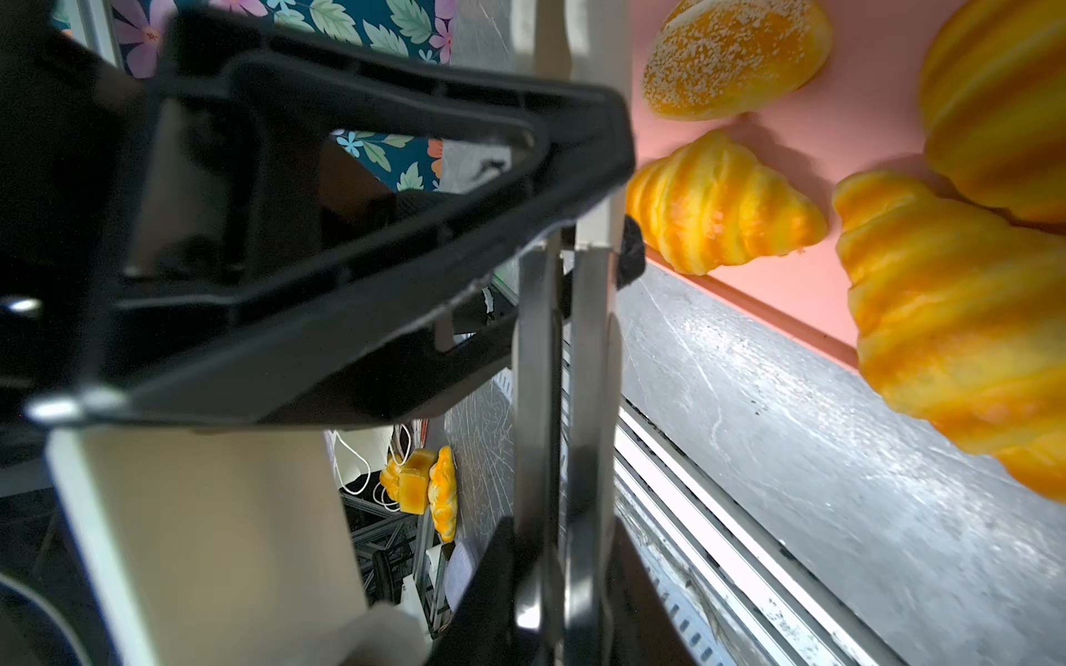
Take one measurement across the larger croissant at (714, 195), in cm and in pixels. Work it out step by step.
True size ≈ 7.6 cm
Opposite edges: (688, 144), (749, 260)
Apparent size = √((749 - 688)² + (260 - 144)²) = 131 px
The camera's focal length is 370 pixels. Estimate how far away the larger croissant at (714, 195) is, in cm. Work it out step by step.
Distance = focal length × true size / apparent size = 370 × 7.6 / 131 = 21.5 cm
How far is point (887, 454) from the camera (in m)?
0.20
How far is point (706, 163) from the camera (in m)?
0.22
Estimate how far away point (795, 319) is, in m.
0.23
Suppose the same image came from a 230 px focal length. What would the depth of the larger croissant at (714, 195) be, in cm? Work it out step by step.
Distance = focal length × true size / apparent size = 230 × 7.6 / 131 = 13.3 cm
